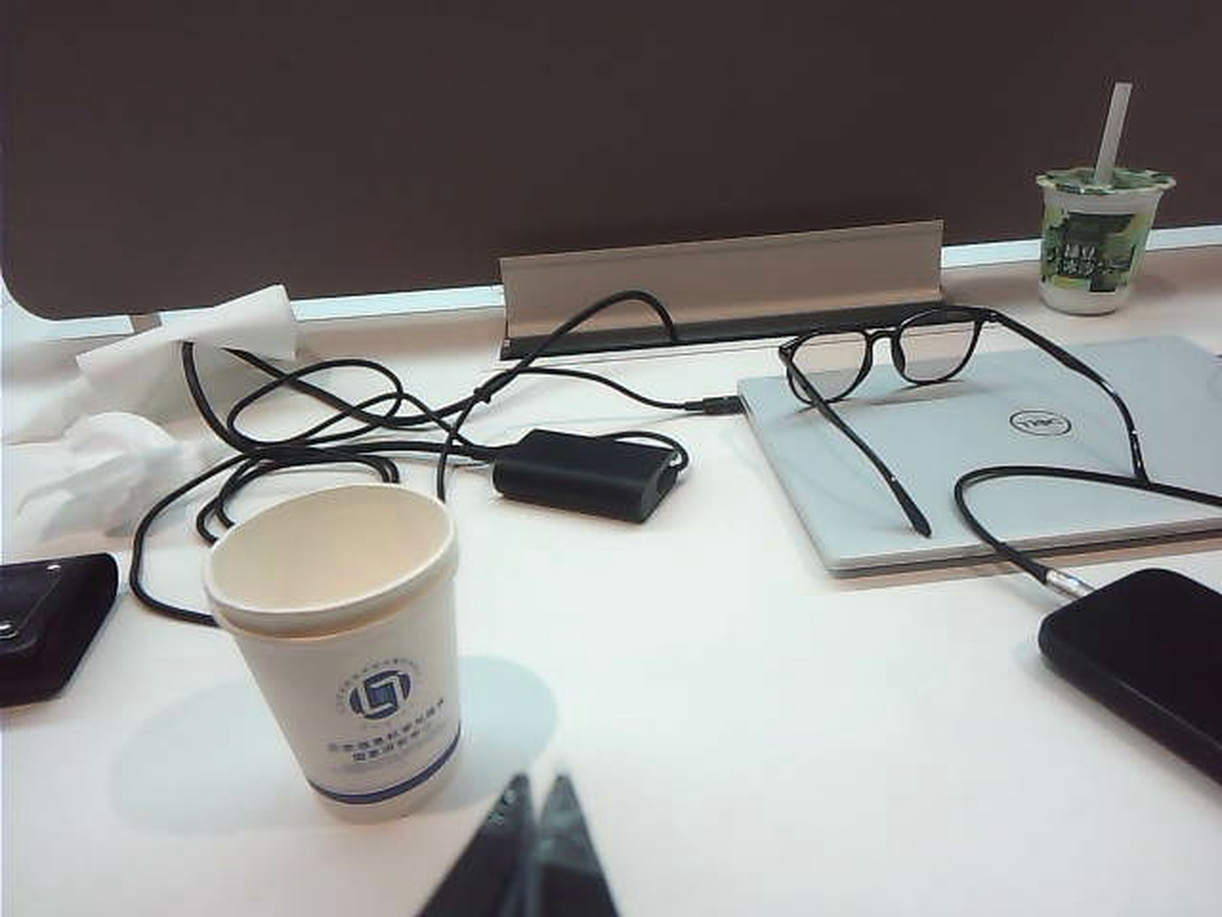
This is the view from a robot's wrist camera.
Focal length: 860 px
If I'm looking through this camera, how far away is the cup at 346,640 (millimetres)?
248 millimetres
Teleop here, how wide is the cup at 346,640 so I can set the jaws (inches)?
2.5 inches
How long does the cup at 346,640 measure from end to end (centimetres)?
10.5 centimetres
